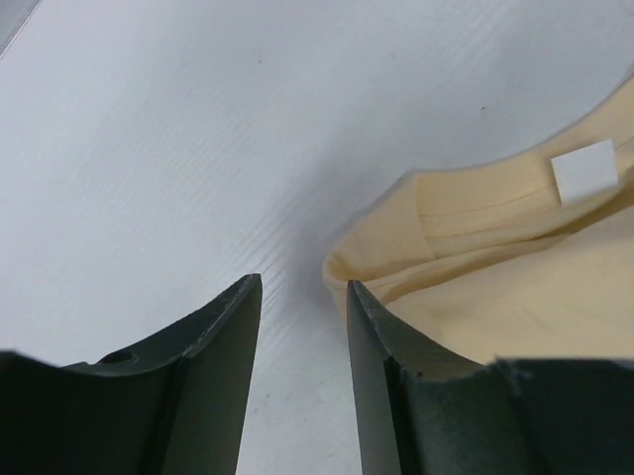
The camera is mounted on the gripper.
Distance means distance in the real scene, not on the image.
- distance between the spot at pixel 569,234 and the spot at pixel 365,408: 15.7 centimetres
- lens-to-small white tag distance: 18.4 centimetres
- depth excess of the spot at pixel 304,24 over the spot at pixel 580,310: 2.6 centimetres
